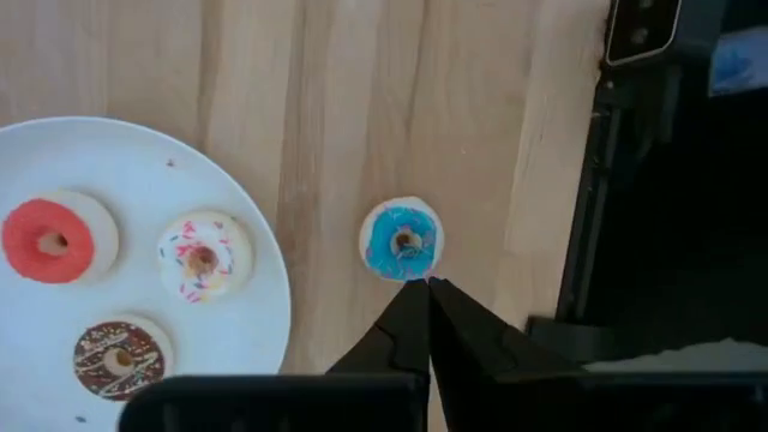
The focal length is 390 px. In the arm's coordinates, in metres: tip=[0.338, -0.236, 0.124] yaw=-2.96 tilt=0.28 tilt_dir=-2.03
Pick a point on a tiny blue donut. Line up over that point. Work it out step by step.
Tiny blue donut: at (405, 238)
Spot straight below the gripper: (372, 230)
Error right in the picture ≈ 0.019 m
Error up in the picture ≈ -0.004 m
Picture right, in the arm's axes = (cos(yaw), sin(yaw)) = (cos(-2.96), sin(-2.96)) = (-0.984, -0.181)
Picture up, in the arm's axes = (-sin(yaw), cos(yaw)) = (0.181, -0.984)
Move = error right * picture right + error up * picture up = 0.019 * (-0.984, -0.181) + (-0.004) * (0.181, -0.984) = (-0.019, 0.000) m
New position = tip + move = (0.338, -0.236) + (-0.019, 0.000) = (0.319, -0.236) m
Length of the move = sqrt((-0.019)^2 + 0.000^2) = 0.019 m
Already lined up (within 0.02 m)? 0.019 < 0.02, so yes
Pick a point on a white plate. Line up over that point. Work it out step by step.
White plate: at (121, 157)
Spot straight below the gripper: (372, 230)
Error right in the picture ≈ -0.131 m
Error up in the picture ≈ 0.041 m
Picture right, in the arm's axes = (cos(yaw), sin(yaw)) = (cos(-2.96), sin(-2.96)) = (-0.984, -0.181)
Picture up, in the arm's axes = (-sin(yaw), cos(yaw)) = (0.181, -0.984)
Move = error right * picture right + error up * picture up = -0.131 * (-0.984, -0.181) + 0.041 * (0.181, -0.984) = (0.136, -0.017) m
New position = tip + move = (0.338, -0.236) + (0.136, -0.017) = (0.474, -0.253) m
Length of the move = sqrt(0.136^2 + (-0.017)^2) = 0.137 m
Already lined up (within 0.02 m)? 0.137 >= 0.02, so no
